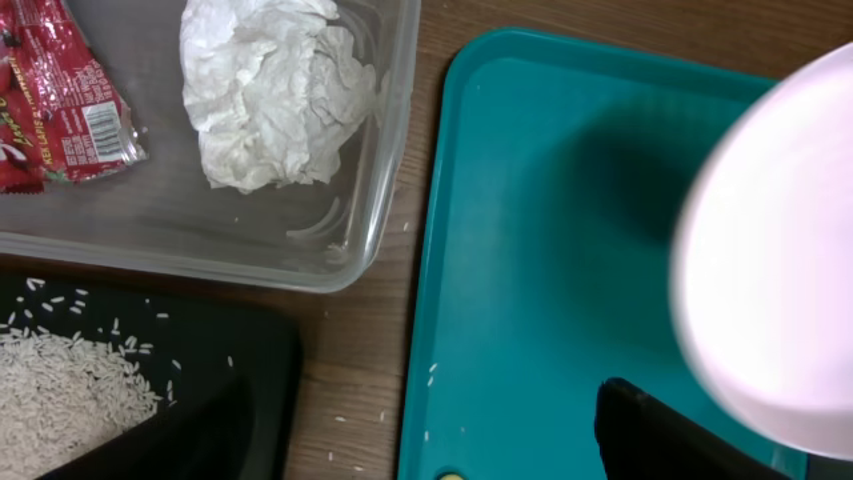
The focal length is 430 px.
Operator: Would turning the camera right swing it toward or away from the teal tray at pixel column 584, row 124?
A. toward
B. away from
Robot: A.
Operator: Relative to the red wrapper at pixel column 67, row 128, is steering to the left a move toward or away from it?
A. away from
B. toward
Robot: B.
